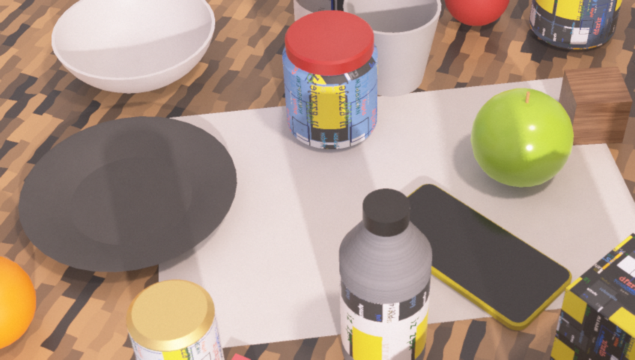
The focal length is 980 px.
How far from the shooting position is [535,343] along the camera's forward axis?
0.716m

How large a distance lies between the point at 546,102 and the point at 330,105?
0.581ft

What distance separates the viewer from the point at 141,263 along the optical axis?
76.2 centimetres

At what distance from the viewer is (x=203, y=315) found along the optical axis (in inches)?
22.72

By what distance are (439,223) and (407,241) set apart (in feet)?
0.573

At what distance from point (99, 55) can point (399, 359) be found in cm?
46.9

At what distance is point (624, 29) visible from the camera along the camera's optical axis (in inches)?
38.54

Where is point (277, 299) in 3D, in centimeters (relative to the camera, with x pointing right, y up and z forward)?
(-3.1, -9.2, 75.3)

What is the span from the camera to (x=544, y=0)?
3.066ft

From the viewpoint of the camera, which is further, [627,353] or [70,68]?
[70,68]

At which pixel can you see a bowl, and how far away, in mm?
(132,41), 987 mm

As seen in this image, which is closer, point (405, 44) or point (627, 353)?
point (627, 353)

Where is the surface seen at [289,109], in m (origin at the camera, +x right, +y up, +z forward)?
(-0.025, 0.062, 0.860)

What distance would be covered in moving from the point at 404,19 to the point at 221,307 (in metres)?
0.347

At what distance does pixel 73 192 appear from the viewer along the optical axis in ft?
2.747

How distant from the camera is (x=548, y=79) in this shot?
927 mm

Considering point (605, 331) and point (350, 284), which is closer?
point (605, 331)

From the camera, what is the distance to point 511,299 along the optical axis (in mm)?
734

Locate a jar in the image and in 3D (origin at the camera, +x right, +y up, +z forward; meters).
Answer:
[330,79], at (0.011, 0.083, 0.810)
